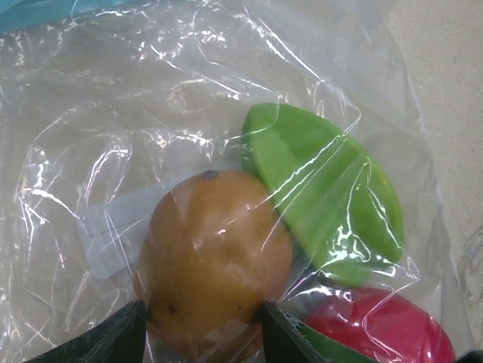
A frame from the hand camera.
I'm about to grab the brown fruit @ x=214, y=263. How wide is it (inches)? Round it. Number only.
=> 2
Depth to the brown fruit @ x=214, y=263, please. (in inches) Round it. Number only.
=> 5
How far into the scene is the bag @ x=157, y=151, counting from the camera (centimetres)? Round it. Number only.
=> 19
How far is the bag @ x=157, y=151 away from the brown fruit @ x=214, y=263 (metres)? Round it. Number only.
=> 0.08
